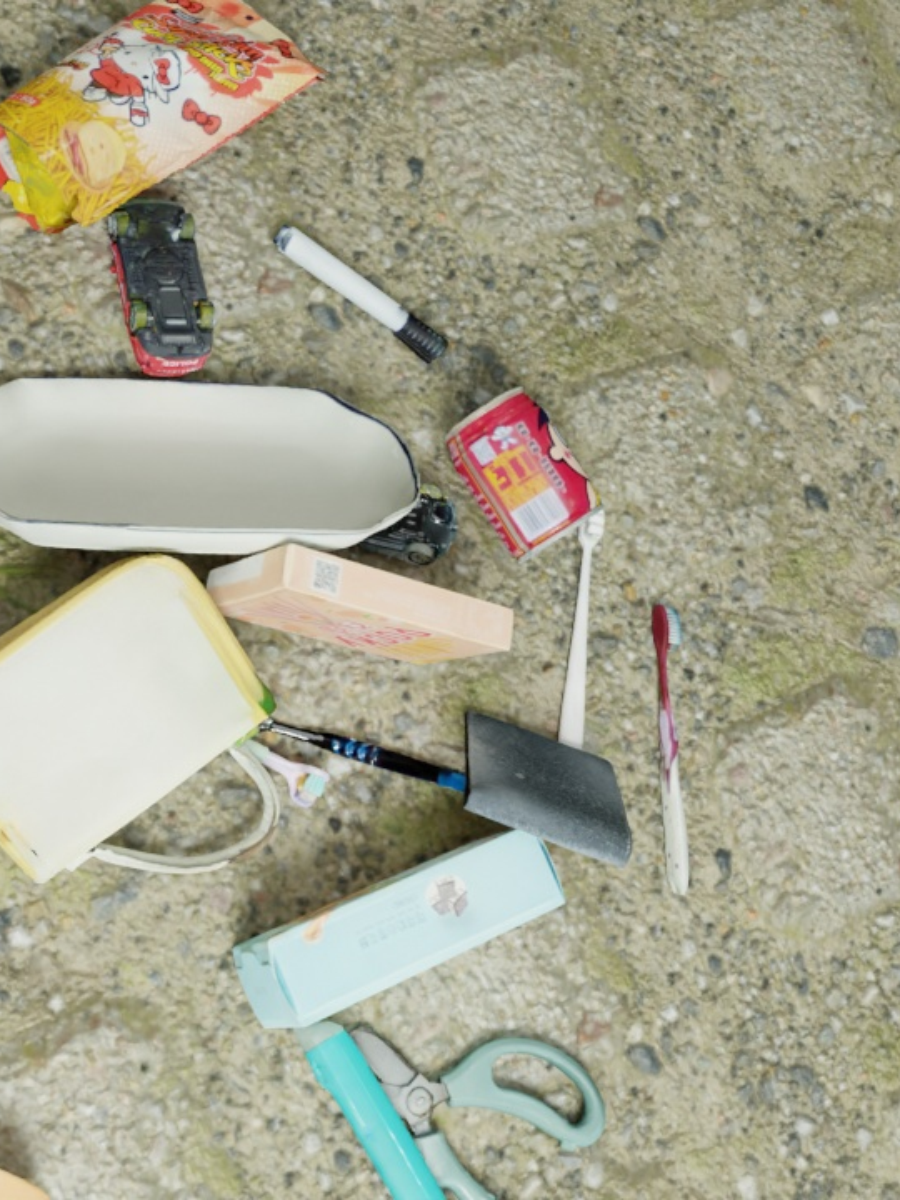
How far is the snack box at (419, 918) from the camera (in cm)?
84.8
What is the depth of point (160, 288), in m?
0.90
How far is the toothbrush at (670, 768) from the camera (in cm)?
97.3
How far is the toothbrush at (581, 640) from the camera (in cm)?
96.8
